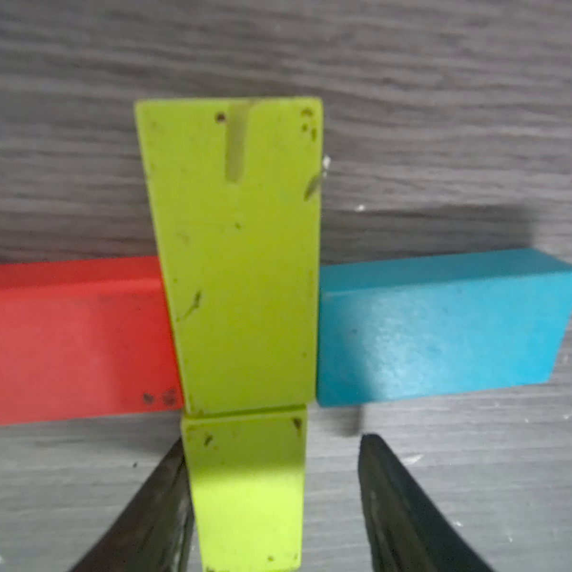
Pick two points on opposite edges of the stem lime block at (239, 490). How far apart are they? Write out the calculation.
True size ≈ 2.9 cm
Opposite edges: (190, 490), (303, 490)
Size in the image = 303 - 190 = 113 px
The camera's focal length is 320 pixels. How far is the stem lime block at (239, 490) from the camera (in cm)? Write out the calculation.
Distance = focal length * true size / size in the image = 320 * 2.9 / 113 = 8.2 cm
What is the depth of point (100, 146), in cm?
6.2
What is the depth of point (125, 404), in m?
0.070
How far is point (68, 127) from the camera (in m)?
0.060
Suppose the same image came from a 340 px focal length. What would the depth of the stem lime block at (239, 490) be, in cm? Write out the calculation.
Distance = focal length * true size / size in the image = 340 * 2.9 / 113 = 8.7 cm
